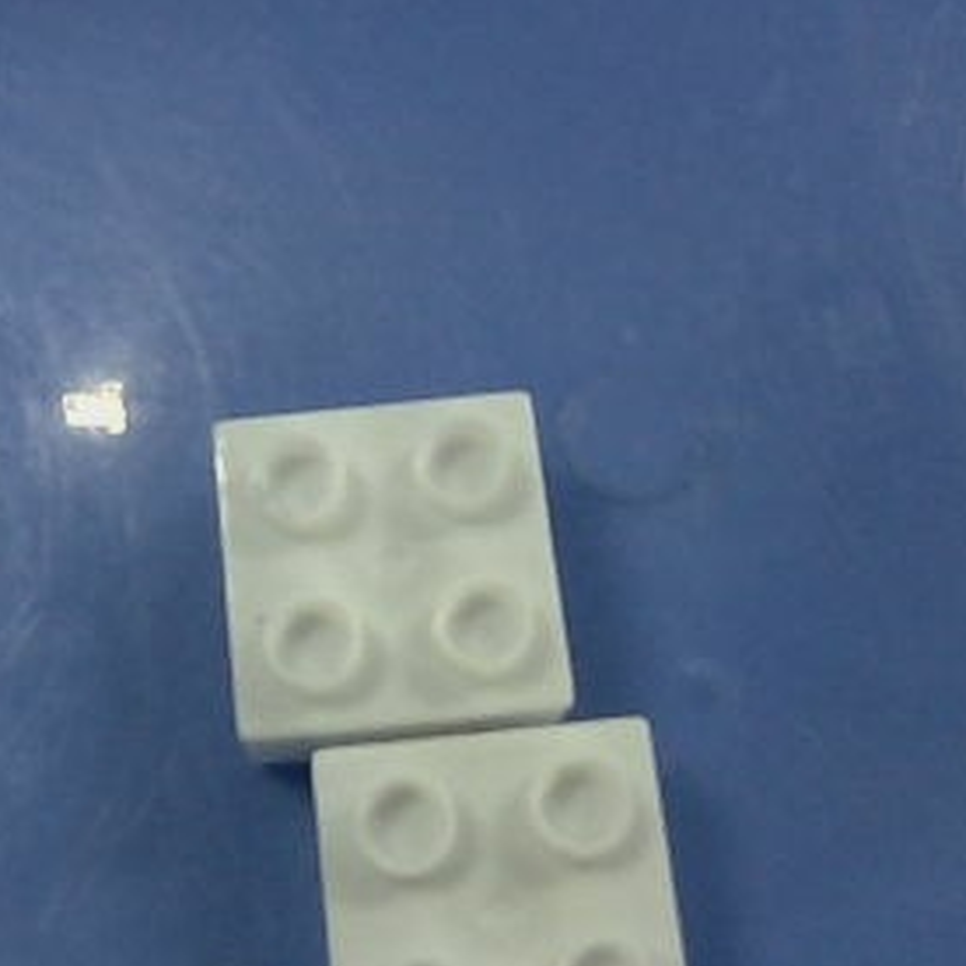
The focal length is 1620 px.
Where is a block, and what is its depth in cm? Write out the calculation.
Position in the image: (495, 866)
Edge pixels: (331, 932), (672, 893)
Size in the image = sqrt((672 - 331)**2 + (932 - 893)**2) = 343 px
Actual size ~ 3.1 cm
Depth = focal length * actual size / size in the image = 1620 * 3.1 / 343 = 14.6 cm
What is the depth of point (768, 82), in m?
0.19
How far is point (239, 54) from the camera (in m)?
0.19
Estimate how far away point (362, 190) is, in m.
0.19
